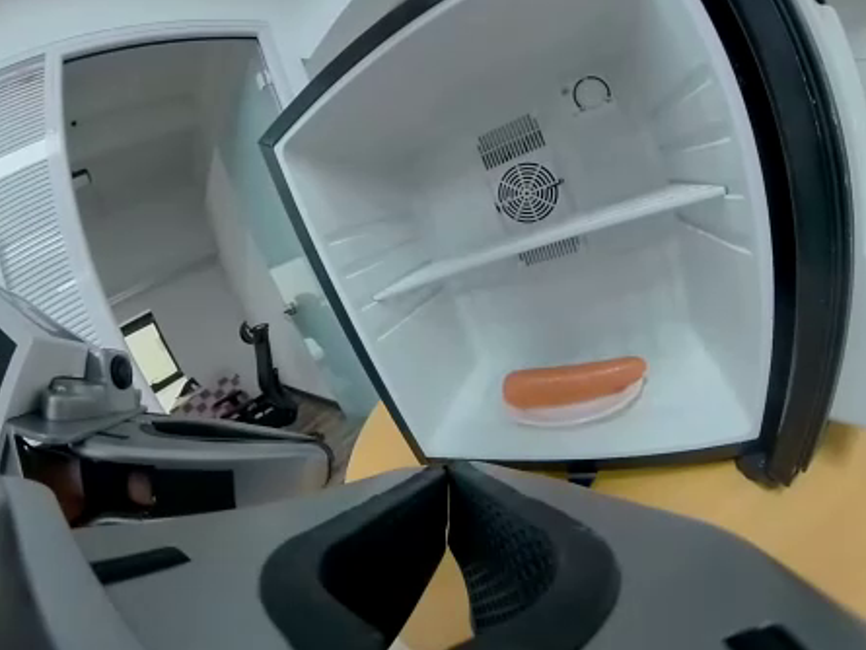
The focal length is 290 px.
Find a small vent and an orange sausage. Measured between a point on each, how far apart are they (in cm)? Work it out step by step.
Small vent: pixel (518, 137), depth: about 35.7 cm
Orange sausage: pixel (569, 384), depth: about 33.3 cm
Offset in the image plane: about 32.8 cm
Depth offset = 35.7 - 33.3 = 2.4 cm
Total distance = sqrt(offset in the image plane^2 + depth offset^2) = sqrt(32.8^2 + 2.4^2) = 32.9 cm
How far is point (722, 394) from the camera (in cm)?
24.4
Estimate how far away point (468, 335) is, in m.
0.521
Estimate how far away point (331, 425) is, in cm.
234.8
